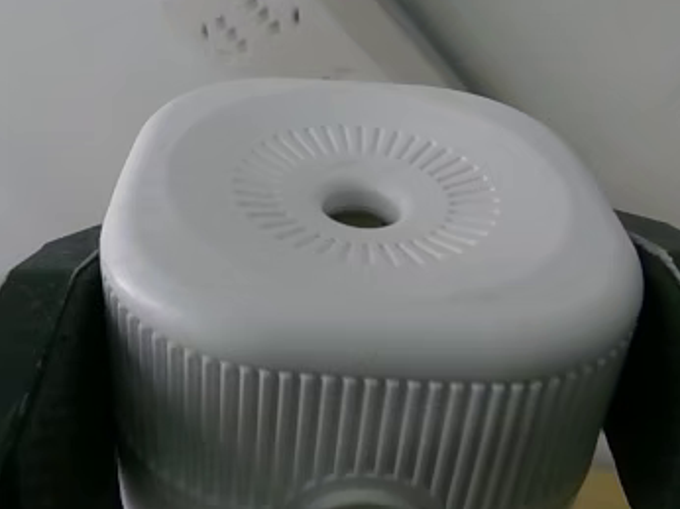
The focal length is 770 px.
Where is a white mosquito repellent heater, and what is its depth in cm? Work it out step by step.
Pixel: (372, 285)
Edges: (112, 345), (622, 360)
Size in pixels = sqrt((622 - 112)^2 + (360 - 345)^2) = 510 px
Actual size: about 4.9 cm
Distance from the camera = focal length * actual size / size in pixels = 770 * 4.9 / 510 = 7.4 cm
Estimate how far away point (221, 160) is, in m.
0.091
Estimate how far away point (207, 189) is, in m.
0.084
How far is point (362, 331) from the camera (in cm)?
6.6
